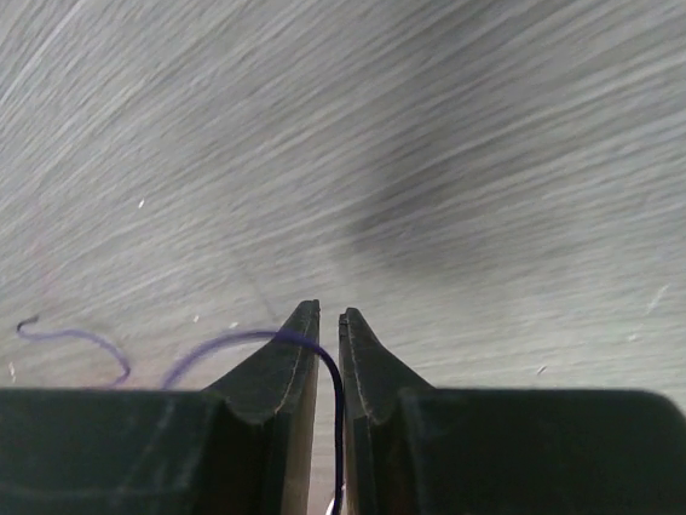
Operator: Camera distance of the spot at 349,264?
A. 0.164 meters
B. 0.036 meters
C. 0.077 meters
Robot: A
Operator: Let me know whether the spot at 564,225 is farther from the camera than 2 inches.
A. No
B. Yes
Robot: B
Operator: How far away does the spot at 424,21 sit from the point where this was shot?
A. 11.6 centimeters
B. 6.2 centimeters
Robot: A
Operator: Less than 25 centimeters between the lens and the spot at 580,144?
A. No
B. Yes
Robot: B
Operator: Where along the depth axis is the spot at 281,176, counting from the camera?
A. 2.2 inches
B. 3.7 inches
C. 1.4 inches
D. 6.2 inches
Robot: D
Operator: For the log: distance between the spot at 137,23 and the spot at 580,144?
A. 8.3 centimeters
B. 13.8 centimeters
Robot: B
